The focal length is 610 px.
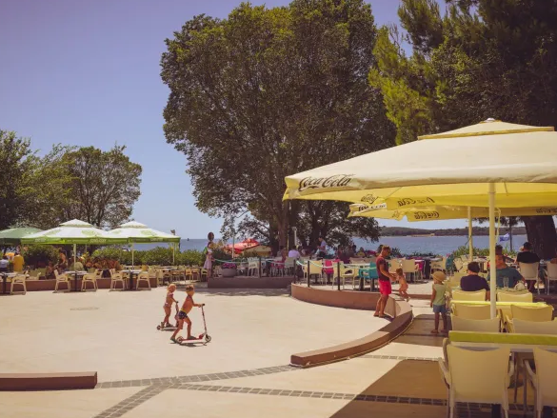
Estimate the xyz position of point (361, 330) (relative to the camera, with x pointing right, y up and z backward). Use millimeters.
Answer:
(1653, -2432, -12084)

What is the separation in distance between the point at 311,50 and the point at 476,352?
80.7 feet

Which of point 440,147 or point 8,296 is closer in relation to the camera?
point 440,147

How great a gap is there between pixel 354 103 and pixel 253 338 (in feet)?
68.4

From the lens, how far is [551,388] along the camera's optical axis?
5.23 metres

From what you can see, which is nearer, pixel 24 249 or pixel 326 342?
pixel 326 342

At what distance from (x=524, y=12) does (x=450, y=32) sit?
11.5ft

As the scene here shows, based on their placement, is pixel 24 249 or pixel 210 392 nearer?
pixel 210 392

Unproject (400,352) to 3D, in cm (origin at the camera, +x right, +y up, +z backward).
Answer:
(187, -221, -930)

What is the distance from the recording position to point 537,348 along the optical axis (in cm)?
531

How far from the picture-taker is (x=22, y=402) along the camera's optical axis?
6831mm

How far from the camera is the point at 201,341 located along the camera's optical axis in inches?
431

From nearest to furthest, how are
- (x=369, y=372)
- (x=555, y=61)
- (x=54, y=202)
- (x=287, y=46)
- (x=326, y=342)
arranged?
1. (x=369, y=372)
2. (x=326, y=342)
3. (x=555, y=61)
4. (x=287, y=46)
5. (x=54, y=202)

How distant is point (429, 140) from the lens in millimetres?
6949

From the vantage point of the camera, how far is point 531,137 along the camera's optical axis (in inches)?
252

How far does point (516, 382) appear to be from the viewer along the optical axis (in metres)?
6.13

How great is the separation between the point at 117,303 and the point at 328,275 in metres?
7.54

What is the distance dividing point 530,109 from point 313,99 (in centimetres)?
1287

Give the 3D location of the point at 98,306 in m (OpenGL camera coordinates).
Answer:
(-5.46, -2.95, -18.36)

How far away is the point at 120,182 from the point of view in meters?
65.4

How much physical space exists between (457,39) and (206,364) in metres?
16.0

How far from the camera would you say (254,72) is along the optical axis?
28773 mm

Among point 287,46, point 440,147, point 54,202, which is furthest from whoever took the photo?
point 54,202
